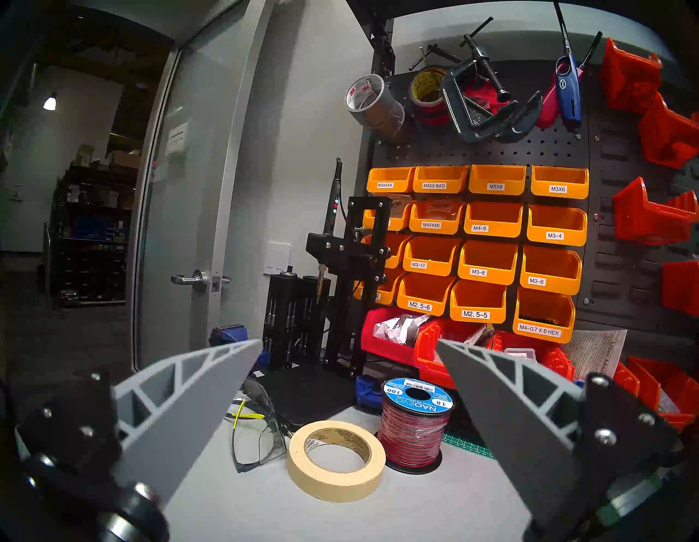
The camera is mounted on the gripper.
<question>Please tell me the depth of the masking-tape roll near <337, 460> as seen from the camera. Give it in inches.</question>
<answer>12.1 in.</answer>
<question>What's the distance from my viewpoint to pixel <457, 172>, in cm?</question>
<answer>47.3 cm.</answer>
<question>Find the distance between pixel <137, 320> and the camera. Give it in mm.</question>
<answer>1440 mm.</answer>
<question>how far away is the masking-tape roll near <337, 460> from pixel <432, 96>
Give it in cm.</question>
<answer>65.6 cm.</answer>
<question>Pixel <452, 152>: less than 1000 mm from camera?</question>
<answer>Yep.</answer>
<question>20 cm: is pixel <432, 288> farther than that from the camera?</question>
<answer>Yep.</answer>
